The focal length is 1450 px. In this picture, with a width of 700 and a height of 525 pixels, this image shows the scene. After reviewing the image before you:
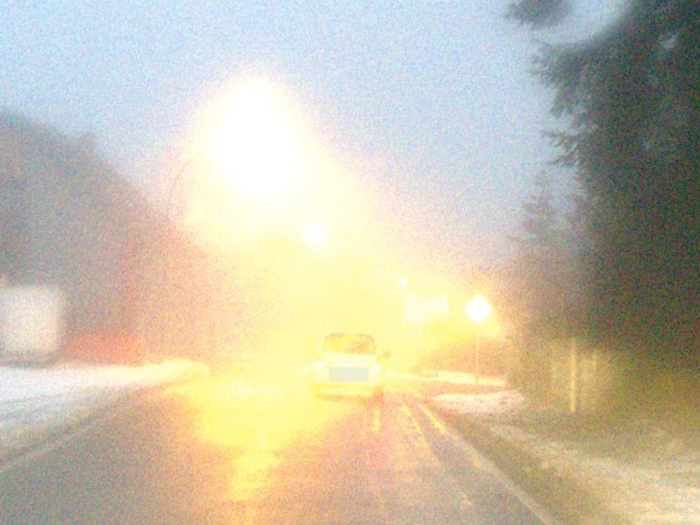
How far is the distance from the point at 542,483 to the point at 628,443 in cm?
302

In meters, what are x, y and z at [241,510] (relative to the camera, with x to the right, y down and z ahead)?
(-0.83, 1.82, 11.16)

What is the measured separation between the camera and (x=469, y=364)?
1254 inches

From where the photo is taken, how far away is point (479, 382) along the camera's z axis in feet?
104

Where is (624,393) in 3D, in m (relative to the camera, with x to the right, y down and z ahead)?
(3.67, 1.68, 19.27)

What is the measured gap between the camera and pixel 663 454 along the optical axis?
15.0 metres

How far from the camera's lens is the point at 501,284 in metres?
31.9

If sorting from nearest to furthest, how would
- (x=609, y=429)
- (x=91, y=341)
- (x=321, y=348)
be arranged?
1. (x=609, y=429)
2. (x=321, y=348)
3. (x=91, y=341)

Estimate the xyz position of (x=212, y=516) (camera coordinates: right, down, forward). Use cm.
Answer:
(-100, 176, 1057)

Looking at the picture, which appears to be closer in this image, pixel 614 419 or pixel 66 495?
pixel 66 495

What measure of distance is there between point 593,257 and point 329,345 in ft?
25.0

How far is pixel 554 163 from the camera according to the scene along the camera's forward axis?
813 inches

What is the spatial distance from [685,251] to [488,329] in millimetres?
17235

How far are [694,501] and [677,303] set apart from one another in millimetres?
4194

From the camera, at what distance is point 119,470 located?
527 inches

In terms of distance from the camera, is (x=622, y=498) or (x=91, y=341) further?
(x=91, y=341)

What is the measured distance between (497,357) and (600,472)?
59.2ft

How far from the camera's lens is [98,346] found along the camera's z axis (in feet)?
156

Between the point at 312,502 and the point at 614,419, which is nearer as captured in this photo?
the point at 312,502

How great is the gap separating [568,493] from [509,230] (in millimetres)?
19647

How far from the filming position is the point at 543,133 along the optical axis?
2079 cm

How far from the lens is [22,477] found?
13.1m

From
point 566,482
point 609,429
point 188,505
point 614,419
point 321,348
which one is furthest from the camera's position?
point 321,348
